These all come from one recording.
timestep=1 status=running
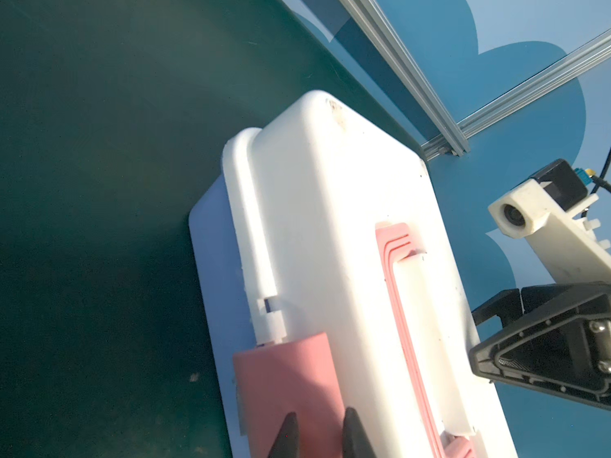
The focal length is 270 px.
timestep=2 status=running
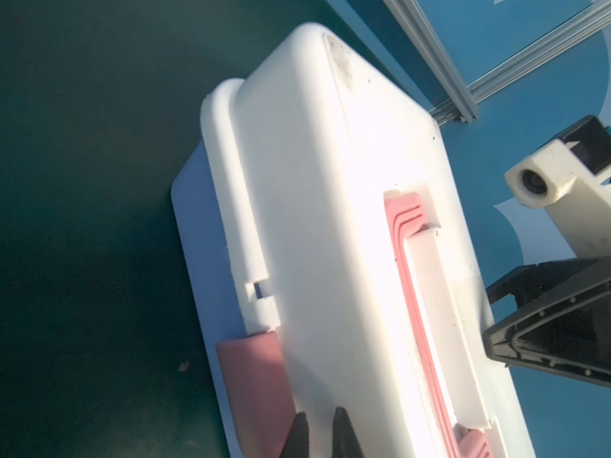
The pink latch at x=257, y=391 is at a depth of ten centimetres.
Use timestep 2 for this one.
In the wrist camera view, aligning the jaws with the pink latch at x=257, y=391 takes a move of two centimetres to the left and zero centimetres up.
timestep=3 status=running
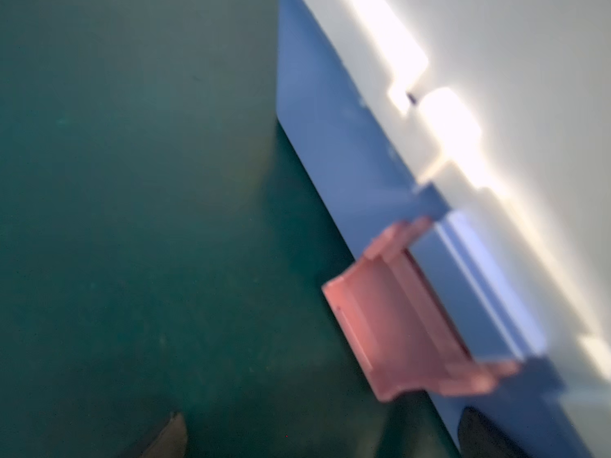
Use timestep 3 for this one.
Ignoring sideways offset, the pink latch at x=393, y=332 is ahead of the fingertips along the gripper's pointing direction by one centimetre.
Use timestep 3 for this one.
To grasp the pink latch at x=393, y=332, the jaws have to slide right.
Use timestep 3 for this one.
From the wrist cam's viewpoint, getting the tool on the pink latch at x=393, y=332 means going up.
